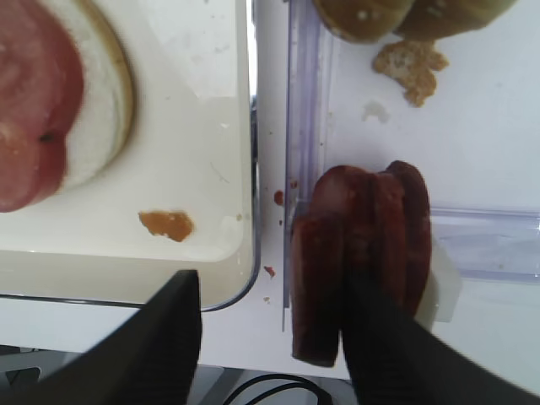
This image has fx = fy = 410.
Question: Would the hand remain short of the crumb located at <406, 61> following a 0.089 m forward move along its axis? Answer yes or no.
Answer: No

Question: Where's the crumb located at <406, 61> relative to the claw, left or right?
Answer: It's right for the crumb located at <406, 61>.

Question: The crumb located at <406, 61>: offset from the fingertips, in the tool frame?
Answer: It's 0.052 m right, 0.062 m up and 0.065 m forward in the gripper's frame.

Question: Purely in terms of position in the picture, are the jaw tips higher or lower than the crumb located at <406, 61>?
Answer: In the picture, the jaw tips appear lower than the crumb located at <406, 61>.

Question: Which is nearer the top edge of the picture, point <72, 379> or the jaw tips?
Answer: The jaw tips are closer to the top edge than point <72, 379>.

